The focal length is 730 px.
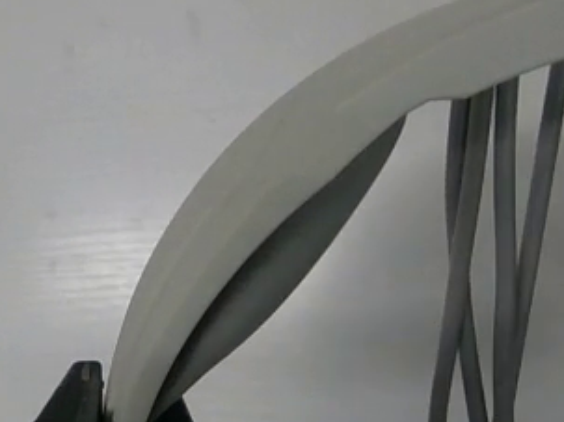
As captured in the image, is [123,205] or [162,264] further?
[123,205]

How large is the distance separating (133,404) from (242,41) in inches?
10.39

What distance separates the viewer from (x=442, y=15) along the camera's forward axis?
0.357 feet

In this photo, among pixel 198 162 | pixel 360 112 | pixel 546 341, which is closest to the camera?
pixel 360 112

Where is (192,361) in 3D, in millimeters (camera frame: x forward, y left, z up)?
(105, 13, -22)

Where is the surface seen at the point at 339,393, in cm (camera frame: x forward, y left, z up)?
(32.7, -2.5, -8.1)

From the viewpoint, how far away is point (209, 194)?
0.347 ft

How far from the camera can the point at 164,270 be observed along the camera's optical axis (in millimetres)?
104

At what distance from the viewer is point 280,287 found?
11.2 cm

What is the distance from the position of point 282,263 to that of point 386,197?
8.87 inches

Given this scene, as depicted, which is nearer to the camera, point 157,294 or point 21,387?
point 157,294

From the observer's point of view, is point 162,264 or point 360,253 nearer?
point 162,264

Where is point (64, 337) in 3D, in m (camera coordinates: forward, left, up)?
(0.346, 0.107, -0.062)

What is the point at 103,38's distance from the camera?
0.353 m

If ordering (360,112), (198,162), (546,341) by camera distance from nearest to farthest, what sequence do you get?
(360,112) < (546,341) < (198,162)

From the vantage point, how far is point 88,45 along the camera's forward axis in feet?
1.161

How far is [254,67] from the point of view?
34.2cm

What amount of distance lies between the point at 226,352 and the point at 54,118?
10.74 inches

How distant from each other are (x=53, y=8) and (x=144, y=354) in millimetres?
298

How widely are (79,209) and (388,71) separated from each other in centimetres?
27.1

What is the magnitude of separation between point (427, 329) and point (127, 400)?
23.9cm

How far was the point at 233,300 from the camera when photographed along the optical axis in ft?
0.350

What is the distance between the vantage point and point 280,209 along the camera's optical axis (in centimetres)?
10.0
